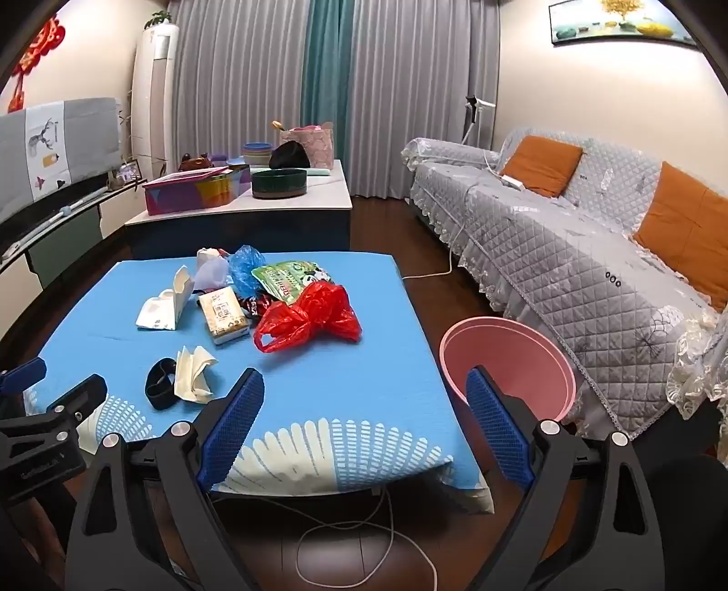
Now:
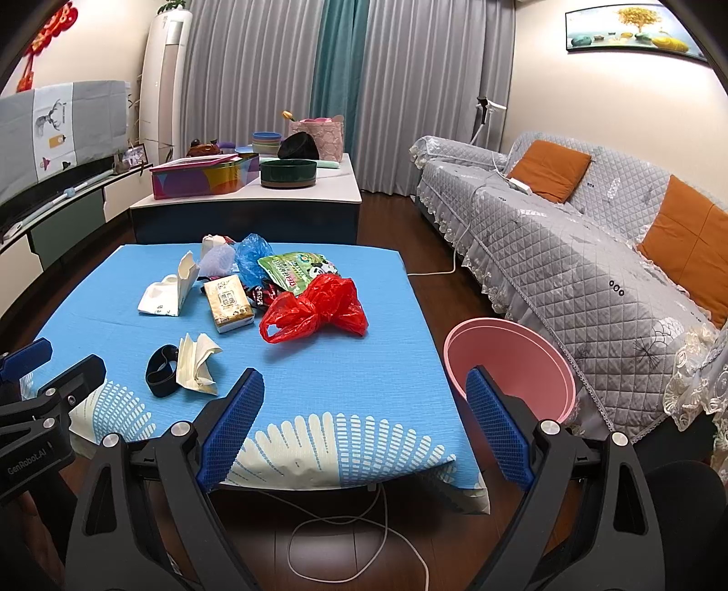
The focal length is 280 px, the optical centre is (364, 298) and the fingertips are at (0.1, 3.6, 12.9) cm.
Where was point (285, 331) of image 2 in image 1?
[279, 340]
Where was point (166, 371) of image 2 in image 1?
[165, 384]
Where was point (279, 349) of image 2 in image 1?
[273, 358]
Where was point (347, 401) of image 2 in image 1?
[342, 406]
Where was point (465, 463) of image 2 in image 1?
[464, 464]
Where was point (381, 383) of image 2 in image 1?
[376, 387]
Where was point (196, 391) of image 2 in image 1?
[194, 402]
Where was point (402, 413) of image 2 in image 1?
[398, 417]
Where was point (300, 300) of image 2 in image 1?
[293, 309]
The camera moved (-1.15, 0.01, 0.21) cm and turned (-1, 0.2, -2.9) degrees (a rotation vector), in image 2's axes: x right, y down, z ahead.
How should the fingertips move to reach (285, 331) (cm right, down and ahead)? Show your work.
Match in image 1: (279, 340)
Lens distortion: small
Without the rotation = (279, 340) rotated by (1, -0.2, 2.9) degrees = (276, 331)
Shift in x = 276 - 285 = -9 px, too small to triangulate
Depth by eye ~ 31.7 cm
Right of the camera ~ -9.2 cm
Down from the camera ~ 3.9 cm
Offset = (right, down, depth) - fingertips = (-9.2, 3.9, 31.7) - (0.1, 3.6, 12.9) = (-9.3, 0.3, 18.8) cm
Would closing now pinch that exact spot? no
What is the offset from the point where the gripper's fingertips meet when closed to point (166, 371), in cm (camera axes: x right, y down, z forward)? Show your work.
Match in image 1: (165, 384)
Lens distortion: too large to triangulate
Depth by eye ~ 25.0 cm
Right of the camera ~ -22.3 cm
Down from the camera ~ 8.3 cm
Offset = (right, down, depth) - fingertips = (-22.3, 8.3, 25.0) - (0.1, 3.6, 12.9) = (-22.4, 4.7, 12.1) cm
Would closing now pinch that exact spot? no
